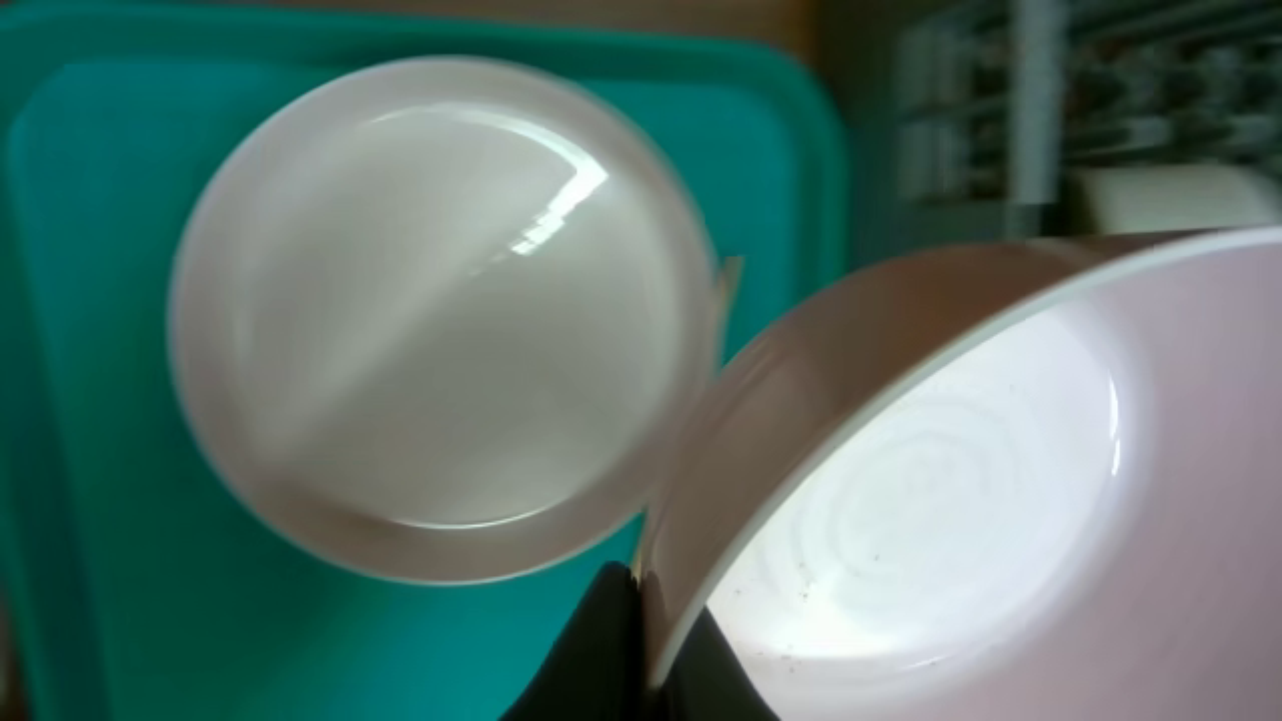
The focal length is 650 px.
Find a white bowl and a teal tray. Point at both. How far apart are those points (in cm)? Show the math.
White bowl: at (443, 347), depth ~ 24.0 cm
Teal tray: at (189, 623), depth ~ 23.5 cm
Difference across the image ~ 13.7 cm
Depth difference = 24.0 - 23.5 = 0.5 cm
Distance = sqrt(difference across the image**2 + depth difference**2) = sqrt(13.7**2 + 0.5**2) = 13.7 cm
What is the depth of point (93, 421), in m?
0.21
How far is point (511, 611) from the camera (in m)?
0.27
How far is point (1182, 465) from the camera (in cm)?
11.2
